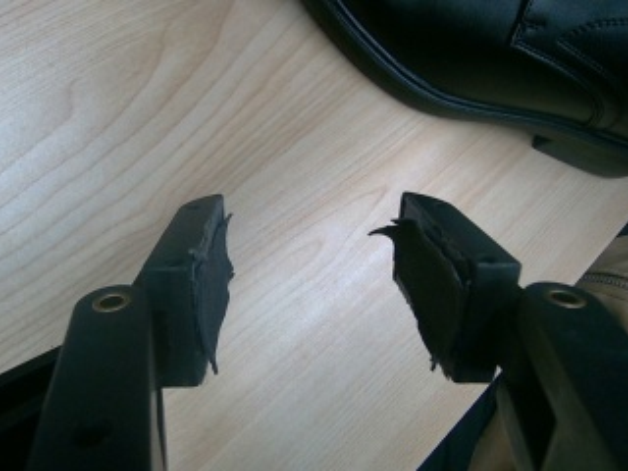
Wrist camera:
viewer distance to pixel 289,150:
222 millimetres
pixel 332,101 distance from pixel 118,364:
200 millimetres
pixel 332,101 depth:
233 millimetres
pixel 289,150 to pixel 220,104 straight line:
41 millimetres
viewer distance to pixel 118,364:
59 millimetres
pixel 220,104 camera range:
211 millimetres
